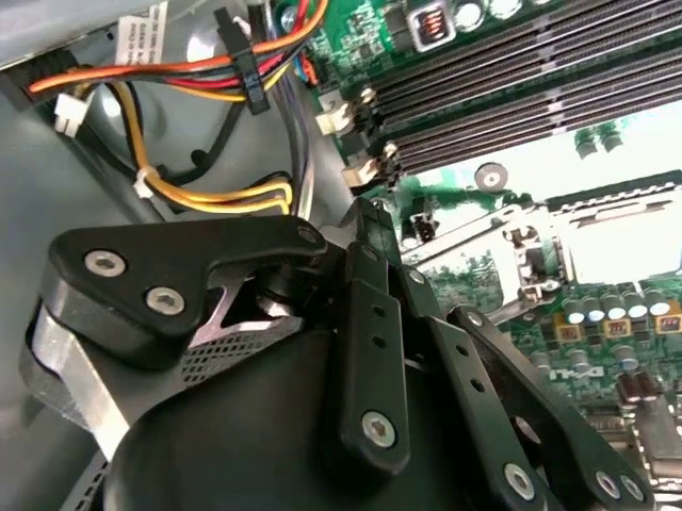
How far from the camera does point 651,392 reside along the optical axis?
0.192 m

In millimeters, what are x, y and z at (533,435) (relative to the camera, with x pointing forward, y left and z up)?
(94, -44, -41)

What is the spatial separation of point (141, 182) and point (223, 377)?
0.265 feet

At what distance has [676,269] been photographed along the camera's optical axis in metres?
0.153

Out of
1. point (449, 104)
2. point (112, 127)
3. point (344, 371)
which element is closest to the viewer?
point (344, 371)

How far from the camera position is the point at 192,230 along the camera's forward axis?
92 millimetres

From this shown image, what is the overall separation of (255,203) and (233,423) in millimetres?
78

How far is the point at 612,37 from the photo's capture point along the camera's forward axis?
4.39 inches

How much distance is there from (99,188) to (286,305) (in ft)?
0.415

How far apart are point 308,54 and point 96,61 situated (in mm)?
81

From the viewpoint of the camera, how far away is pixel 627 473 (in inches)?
3.35

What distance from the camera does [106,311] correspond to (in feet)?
0.216

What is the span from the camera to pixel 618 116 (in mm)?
124

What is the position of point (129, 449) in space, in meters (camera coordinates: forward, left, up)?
(0.053, 0.027, -0.025)

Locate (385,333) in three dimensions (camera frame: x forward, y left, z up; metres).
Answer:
(0.087, -0.009, -0.017)

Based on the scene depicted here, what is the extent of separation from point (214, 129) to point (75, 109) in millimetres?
54

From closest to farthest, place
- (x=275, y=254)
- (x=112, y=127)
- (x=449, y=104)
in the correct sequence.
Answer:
(x=275, y=254) → (x=449, y=104) → (x=112, y=127)

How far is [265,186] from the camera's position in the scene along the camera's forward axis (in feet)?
0.433

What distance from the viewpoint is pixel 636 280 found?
0.158 m

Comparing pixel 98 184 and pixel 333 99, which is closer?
pixel 333 99

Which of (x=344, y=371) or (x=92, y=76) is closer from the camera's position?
(x=344, y=371)

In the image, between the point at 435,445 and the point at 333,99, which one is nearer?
the point at 435,445

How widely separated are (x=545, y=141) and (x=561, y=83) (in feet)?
0.067
